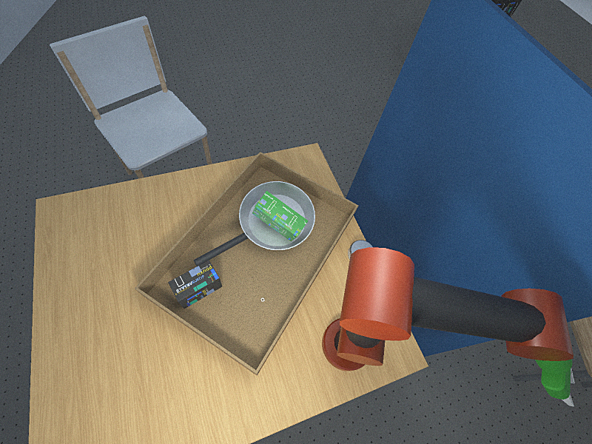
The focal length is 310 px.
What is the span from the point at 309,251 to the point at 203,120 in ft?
5.583

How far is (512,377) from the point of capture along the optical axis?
1.644m

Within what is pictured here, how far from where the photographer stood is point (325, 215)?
1104mm

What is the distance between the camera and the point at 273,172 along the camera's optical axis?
1163mm

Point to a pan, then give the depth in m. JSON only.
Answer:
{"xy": [262, 229], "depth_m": 1.003}

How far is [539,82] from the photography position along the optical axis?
0.693 metres

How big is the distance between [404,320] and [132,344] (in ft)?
2.441

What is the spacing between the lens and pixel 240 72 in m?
2.613

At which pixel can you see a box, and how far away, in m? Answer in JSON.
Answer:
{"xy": [195, 284], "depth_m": 0.859}

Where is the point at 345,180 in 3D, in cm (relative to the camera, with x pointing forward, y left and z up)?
(217.1, -34.2, 29.1)

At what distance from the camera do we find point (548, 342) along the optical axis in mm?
584

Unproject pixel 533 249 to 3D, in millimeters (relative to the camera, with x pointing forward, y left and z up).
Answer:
(803, -611, -71)

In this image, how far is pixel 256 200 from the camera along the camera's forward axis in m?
1.039

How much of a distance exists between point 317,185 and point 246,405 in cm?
69.1

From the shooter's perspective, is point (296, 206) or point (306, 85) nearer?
point (296, 206)

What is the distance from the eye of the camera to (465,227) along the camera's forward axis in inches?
39.51

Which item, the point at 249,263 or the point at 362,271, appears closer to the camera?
the point at 362,271

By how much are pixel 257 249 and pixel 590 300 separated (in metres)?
0.855
